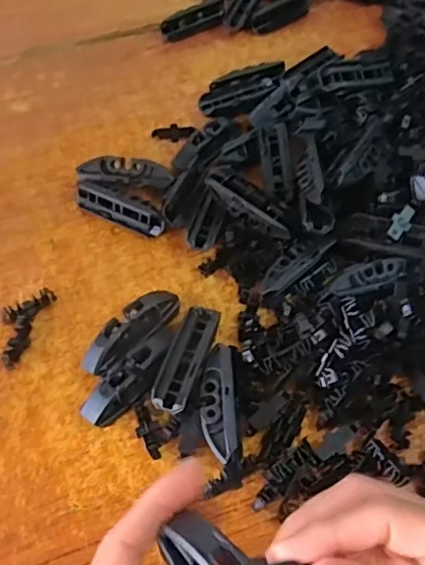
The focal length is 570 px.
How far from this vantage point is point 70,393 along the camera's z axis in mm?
344

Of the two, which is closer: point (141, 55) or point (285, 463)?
point (285, 463)

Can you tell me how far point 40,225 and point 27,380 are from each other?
0.413ft

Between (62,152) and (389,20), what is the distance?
349 millimetres

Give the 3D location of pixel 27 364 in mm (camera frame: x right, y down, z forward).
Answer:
(-113, 51, 354)

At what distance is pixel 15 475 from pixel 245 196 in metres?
0.22

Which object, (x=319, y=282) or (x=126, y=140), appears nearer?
(x=319, y=282)

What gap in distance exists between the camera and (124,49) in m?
0.55

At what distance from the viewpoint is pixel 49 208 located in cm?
43.1

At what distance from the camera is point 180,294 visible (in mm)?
388

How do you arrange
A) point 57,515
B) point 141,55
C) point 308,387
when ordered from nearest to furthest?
point 57,515 < point 308,387 < point 141,55

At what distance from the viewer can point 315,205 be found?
15.30 inches

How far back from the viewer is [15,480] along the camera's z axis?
31.2 centimetres

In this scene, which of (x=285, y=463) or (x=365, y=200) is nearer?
(x=285, y=463)

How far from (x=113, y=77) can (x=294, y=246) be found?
0.25 metres

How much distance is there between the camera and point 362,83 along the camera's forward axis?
452mm

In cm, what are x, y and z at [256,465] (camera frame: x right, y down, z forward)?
(2.5, 10.2, 31.4)

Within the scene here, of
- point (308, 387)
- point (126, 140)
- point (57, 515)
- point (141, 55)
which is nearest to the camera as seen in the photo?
point (57, 515)

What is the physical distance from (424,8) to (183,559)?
0.56 metres

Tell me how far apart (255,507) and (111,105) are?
14.06 inches

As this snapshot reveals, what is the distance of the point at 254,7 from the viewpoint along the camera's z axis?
1.879 ft

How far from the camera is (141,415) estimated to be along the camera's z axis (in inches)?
13.02

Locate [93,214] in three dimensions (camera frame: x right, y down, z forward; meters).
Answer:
(-0.087, -0.050, 0.426)
